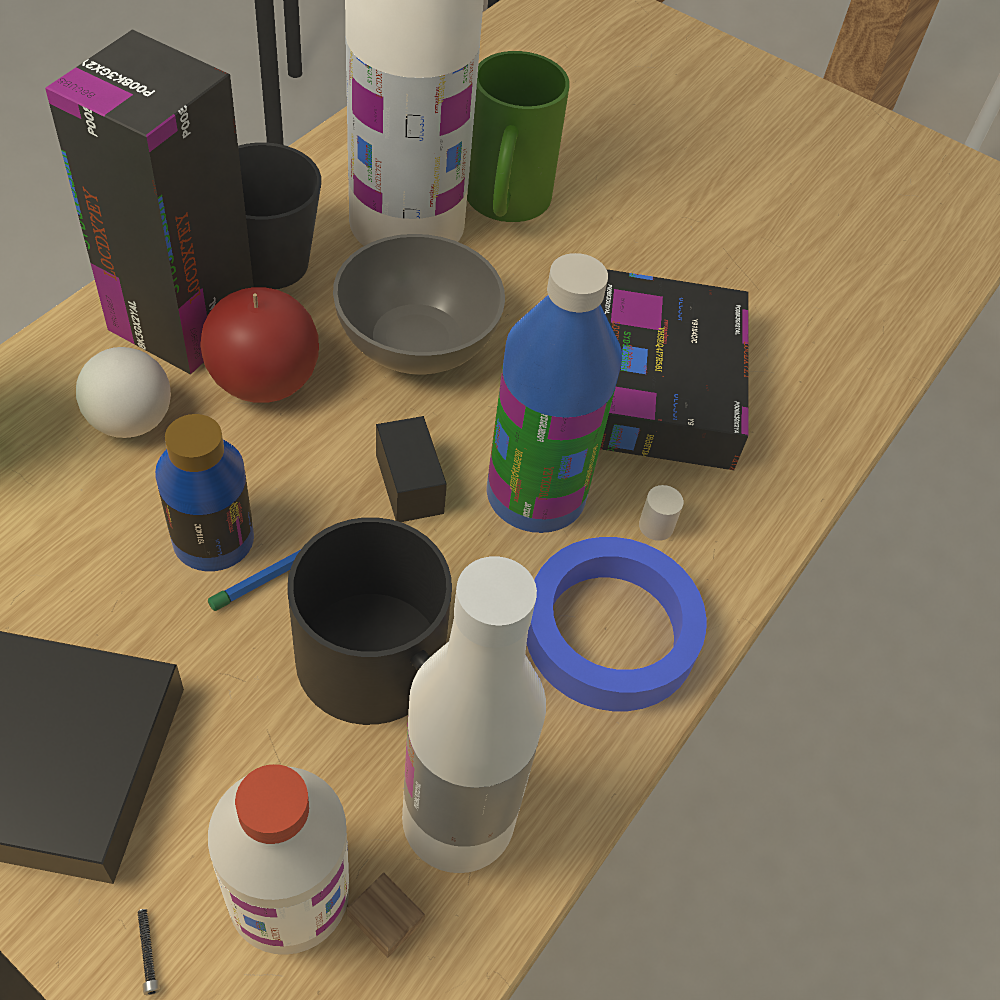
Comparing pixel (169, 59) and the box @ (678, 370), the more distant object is the box @ (678, 370).
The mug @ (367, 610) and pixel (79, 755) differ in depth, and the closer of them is pixel (79, 755).
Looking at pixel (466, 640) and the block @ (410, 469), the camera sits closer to pixel (466, 640).
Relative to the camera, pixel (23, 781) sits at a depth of fifty-eight centimetres.
